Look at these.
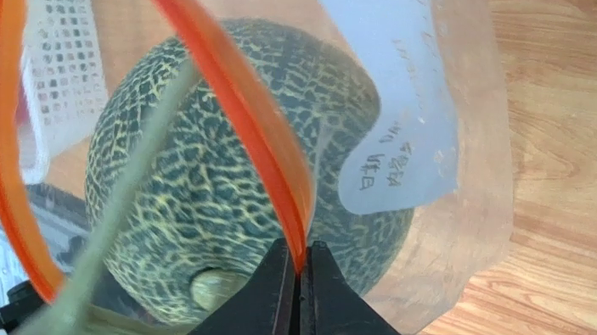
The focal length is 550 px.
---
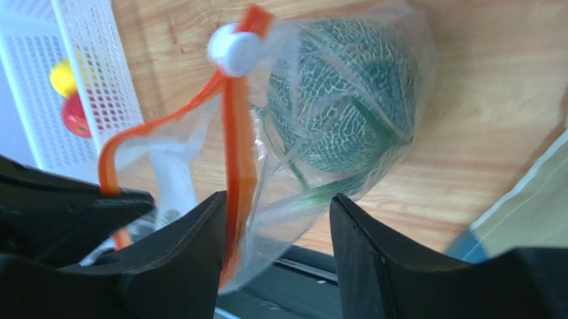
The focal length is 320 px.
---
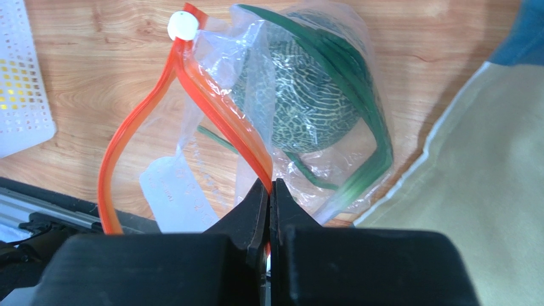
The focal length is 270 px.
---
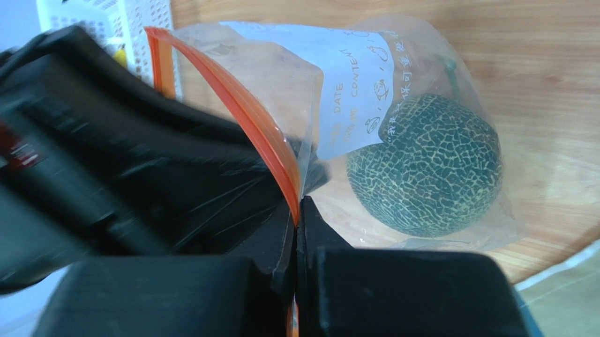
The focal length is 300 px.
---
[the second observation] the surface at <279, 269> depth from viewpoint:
43.8 centimetres
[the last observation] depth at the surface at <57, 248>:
10.0 centimetres
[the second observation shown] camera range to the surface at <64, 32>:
42.6 centimetres
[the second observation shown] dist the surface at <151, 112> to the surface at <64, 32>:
15.8 centimetres
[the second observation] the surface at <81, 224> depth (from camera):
19.7 centimetres
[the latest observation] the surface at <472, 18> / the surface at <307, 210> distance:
26.6 centimetres
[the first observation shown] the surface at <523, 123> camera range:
33.8 centimetres
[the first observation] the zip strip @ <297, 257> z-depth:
12.7 centimetres
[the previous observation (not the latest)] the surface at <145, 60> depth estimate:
37.2 centimetres
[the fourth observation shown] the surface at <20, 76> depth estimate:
8.1 centimetres
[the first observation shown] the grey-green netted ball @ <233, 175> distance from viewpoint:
15.8 centimetres
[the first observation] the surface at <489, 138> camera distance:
34.8 centimetres
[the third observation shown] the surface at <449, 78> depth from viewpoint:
25.9 centimetres
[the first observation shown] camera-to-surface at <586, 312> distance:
34.2 centimetres
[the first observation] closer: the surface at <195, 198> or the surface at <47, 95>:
the surface at <195, 198>
